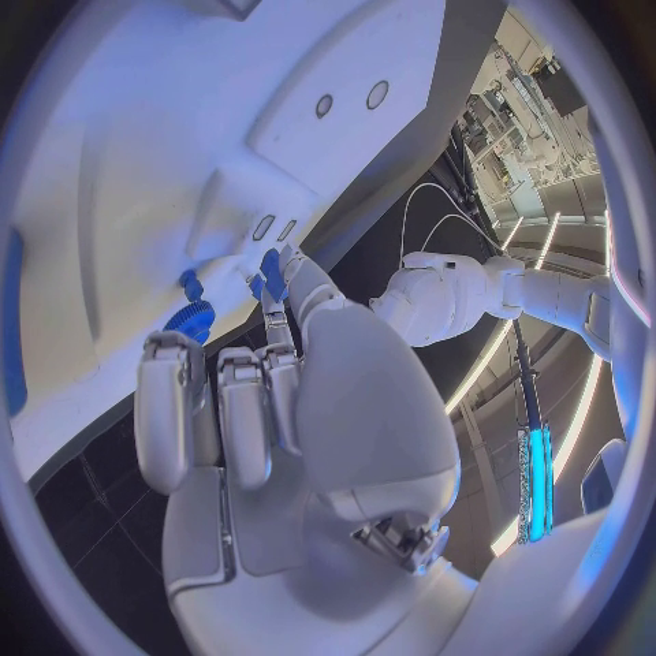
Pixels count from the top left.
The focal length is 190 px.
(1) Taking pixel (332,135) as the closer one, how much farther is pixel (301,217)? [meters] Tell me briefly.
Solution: Looks like 0.073 m.
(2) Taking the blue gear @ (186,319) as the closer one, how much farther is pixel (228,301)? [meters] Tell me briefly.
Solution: Looks like 0.075 m.
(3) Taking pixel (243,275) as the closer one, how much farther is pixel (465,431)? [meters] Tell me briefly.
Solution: Looks like 1.906 m.
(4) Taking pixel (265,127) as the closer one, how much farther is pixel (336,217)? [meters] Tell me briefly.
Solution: Looks like 0.209 m.
